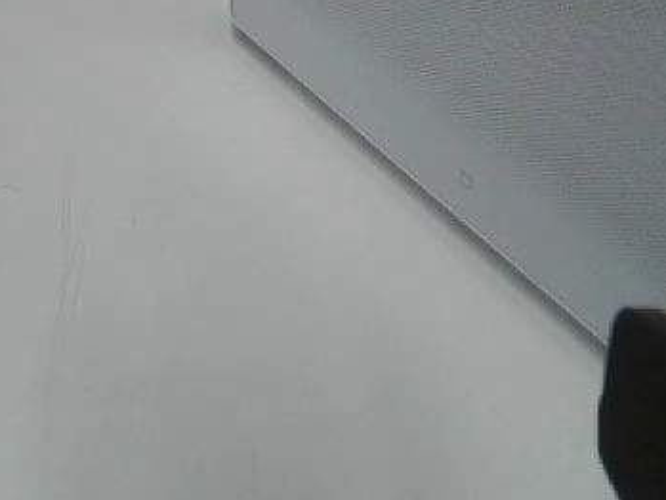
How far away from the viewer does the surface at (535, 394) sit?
16.7 inches

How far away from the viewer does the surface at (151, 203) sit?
18.0 inches

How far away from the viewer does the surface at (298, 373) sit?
16.3 inches

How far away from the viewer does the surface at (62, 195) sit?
17.9 inches

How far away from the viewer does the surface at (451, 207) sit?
18.4 inches

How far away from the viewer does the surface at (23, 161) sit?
18.2 inches

